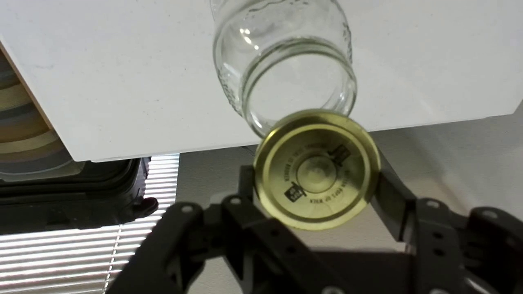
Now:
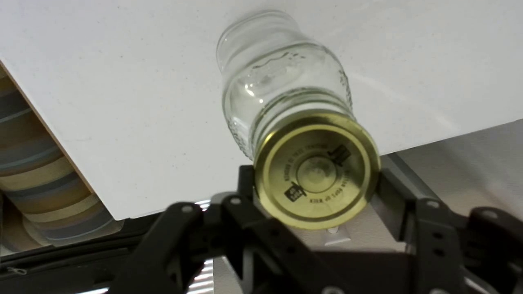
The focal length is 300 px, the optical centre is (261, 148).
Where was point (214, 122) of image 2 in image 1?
[195, 71]
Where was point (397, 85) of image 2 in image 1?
[388, 63]
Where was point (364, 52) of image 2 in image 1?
[363, 22]
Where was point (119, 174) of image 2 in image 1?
[83, 112]
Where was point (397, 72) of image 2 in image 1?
[391, 48]
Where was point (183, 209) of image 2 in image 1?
on the gripper
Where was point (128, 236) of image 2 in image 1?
[87, 181]
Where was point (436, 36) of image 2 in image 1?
[436, 18]
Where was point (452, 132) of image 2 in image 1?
[428, 119]
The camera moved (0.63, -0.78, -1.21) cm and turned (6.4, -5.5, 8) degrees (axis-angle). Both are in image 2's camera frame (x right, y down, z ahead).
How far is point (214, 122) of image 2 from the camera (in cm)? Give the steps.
Match in image 1: (195, 71)
Lens distortion: small
Corrected for the turn = (195, 71) rotated by (-6.4, 5.5, -8) degrees = (218, 114)
Disparity in y = 114 - 122 = -8 px, too small to triangulate
Depth by eye ≈ 34.3 cm
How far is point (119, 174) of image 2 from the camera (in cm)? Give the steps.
Match in image 1: (83, 112)
Lens distortion: small
Corrected for the turn = (83, 112) rotated by (-6.4, 5.5, -8) degrees = (119, 168)
Disparity in y = 168 - 174 = -6 px, too small to triangulate
Depth by eye ≈ 36.2 cm
